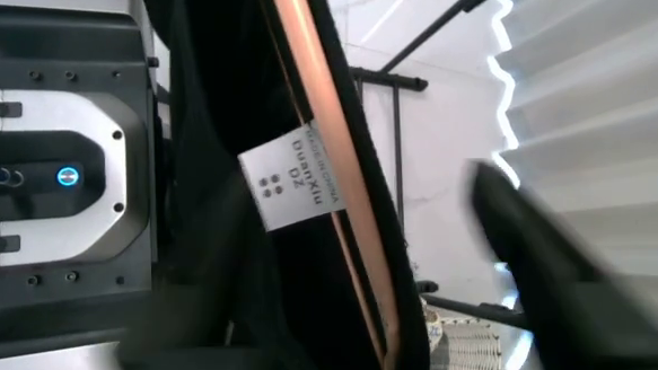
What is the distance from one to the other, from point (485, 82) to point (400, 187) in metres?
0.590

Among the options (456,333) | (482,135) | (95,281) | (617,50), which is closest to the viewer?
(95,281)

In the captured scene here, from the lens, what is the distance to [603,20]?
43.06 inches

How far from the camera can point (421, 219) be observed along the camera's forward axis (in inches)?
49.23

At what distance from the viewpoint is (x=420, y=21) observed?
4.379ft

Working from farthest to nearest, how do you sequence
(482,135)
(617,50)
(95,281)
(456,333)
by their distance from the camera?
(482,135), (617,50), (456,333), (95,281)

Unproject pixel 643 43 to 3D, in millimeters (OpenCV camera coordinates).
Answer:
(895, -403, 989)

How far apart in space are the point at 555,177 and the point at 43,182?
1394 millimetres

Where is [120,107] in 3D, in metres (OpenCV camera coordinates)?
(-0.182, -0.067, 0.317)

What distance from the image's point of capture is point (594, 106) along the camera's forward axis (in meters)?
1.120

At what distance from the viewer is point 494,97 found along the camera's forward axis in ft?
4.645

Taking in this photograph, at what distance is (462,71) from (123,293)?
1380 mm

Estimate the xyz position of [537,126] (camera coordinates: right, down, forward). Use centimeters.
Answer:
(77.2, -21.5, 131.2)

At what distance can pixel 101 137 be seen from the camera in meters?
0.298

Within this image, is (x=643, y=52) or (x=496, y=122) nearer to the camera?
(x=643, y=52)

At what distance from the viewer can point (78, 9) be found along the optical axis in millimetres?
320

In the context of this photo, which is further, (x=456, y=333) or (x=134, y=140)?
(x=456, y=333)

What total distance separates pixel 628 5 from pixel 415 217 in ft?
2.932

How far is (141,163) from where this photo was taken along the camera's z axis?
0.320 metres

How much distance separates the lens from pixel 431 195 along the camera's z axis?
1272mm

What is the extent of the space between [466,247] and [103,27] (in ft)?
4.093

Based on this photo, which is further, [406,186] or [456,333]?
[406,186]

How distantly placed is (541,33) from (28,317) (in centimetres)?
157.2
